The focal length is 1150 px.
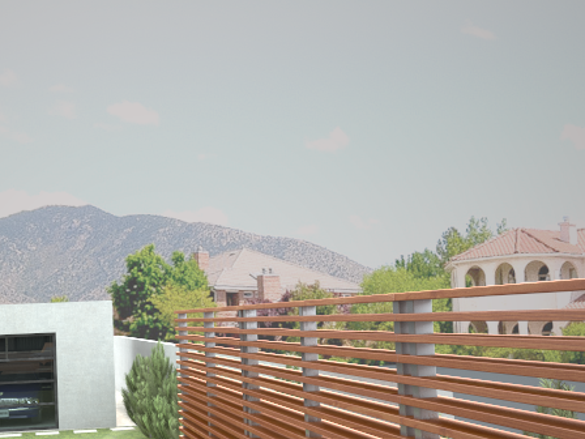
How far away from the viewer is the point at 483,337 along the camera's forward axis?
4015 millimetres

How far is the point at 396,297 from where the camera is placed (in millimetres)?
4905

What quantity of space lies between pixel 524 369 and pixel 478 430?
650mm

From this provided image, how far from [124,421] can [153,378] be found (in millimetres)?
5952

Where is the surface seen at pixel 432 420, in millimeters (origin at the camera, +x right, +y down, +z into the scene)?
(555, 805, 4732)

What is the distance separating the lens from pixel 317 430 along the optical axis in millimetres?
6268

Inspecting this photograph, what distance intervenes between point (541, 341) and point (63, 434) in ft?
70.7

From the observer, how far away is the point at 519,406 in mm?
32440

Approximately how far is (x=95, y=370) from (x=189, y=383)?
1472 centimetres

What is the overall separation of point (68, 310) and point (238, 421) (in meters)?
17.2

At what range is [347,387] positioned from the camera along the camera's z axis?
5.67 m

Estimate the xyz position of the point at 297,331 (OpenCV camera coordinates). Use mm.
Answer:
(19, 642, 6668)

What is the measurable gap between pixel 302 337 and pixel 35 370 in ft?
63.7

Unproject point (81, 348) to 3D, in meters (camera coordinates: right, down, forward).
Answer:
(-4.66, 2.85, 25.20)

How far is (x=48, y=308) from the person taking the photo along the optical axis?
82.4 ft

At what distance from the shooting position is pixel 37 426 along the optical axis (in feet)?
81.9

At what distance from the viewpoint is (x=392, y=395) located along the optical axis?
16.4 ft

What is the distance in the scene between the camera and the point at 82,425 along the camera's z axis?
986 inches
